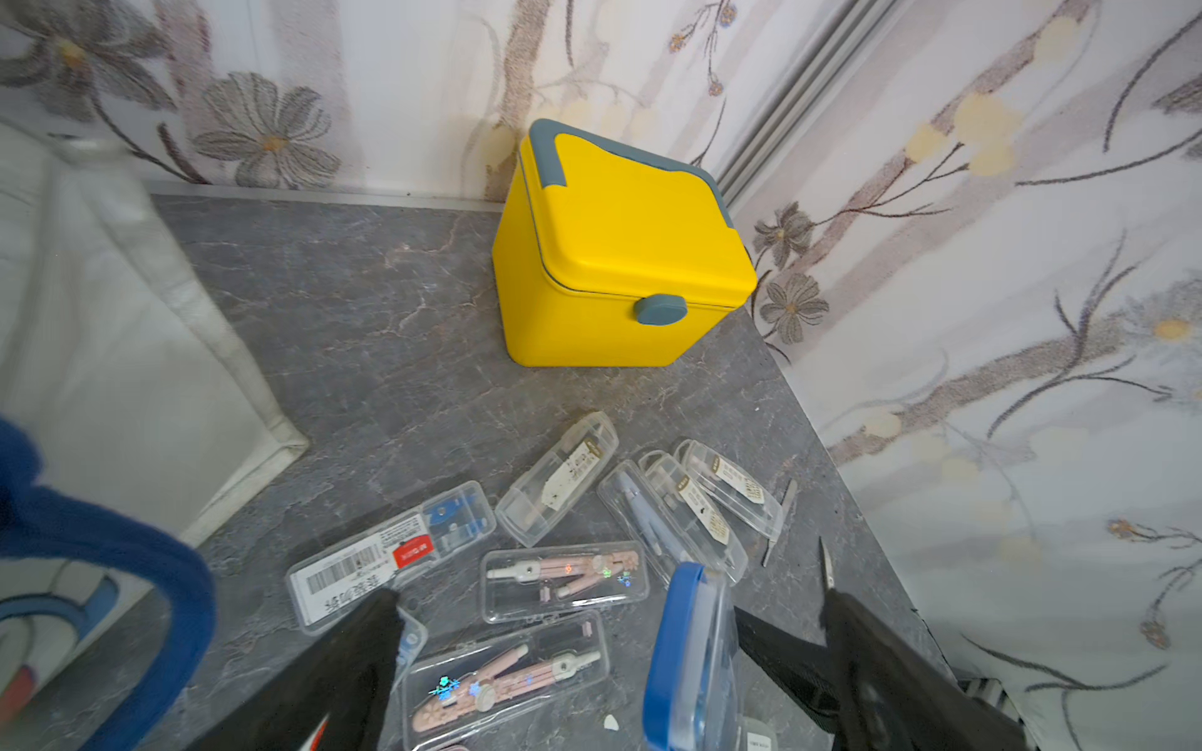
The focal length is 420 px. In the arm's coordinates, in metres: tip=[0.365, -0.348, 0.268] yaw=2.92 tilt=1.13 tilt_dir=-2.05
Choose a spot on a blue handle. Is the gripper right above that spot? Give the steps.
Blue handle: pixel (130, 559)
Where the gripper would land: (429, 654)
Error right in the image ≈ -0.112 m
Error up in the image ≈ 0.016 m
Image right, in the arm's axes = (cos(yaw), sin(yaw)) = (cos(2.92), sin(2.92)) = (-0.976, 0.220)
Image up, in the arm's axes = (-sin(yaw), cos(yaw)) = (-0.220, -0.976)
Move = error right × image right + error up × image up = -0.112 × (-0.976, 0.220) + 0.016 × (-0.220, -0.976) = (0.106, -0.040) m
Goal = tip + move = (0.365, -0.348) + (0.106, -0.040) = (0.471, -0.388) m
Length of the move = √(0.106² + (-0.040)²) = 0.113 m
Lined up (within 0.02 m)? 0.113 ≥ 0.02, so no
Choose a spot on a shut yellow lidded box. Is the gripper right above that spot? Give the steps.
Shut yellow lidded box: pixel (625, 260)
Where the gripper would land: (429, 654)
Error right in the image ≈ 0.060 m
Error up in the image ≈ 0.227 m
Image right, in the arm's axes = (cos(yaw), sin(yaw)) = (cos(2.92), sin(2.92)) = (-0.976, 0.220)
Image up, in the arm's axes = (-sin(yaw), cos(yaw)) = (-0.220, -0.976)
Move = error right × image right + error up × image up = 0.060 × (-0.976, 0.220) + 0.227 × (-0.220, -0.976) = (-0.108, -0.208) m
Goal = tip + move = (0.365, -0.348) + (-0.108, -0.208) = (0.257, -0.556) m
Length of the move = √((-0.108)² + (-0.208)²) = 0.234 m
Lined up (within 0.02 m)? 0.234 ≥ 0.02, so no
